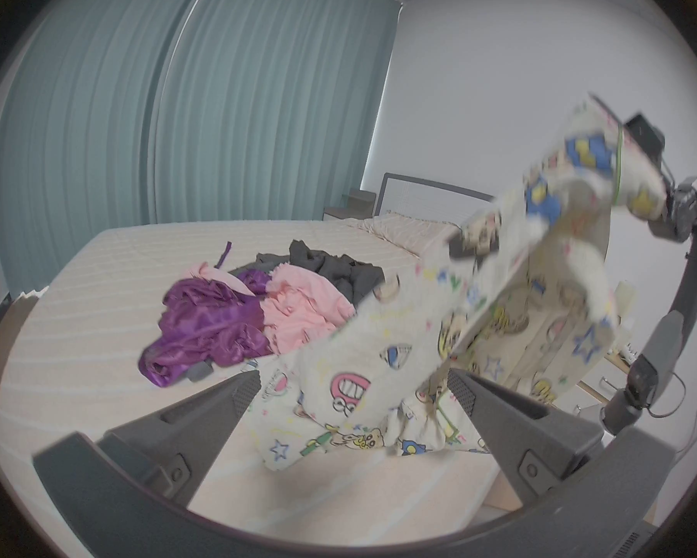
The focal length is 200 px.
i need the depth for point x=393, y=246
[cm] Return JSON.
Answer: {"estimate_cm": 113.6}
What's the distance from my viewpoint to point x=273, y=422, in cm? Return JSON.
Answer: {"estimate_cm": 22.2}
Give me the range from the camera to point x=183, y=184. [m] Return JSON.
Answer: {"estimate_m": 0.986}
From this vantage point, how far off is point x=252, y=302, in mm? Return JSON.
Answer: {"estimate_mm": 351}
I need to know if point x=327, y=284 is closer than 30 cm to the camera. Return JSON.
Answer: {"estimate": false}
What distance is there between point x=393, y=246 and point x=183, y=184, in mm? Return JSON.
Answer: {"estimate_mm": 1408}
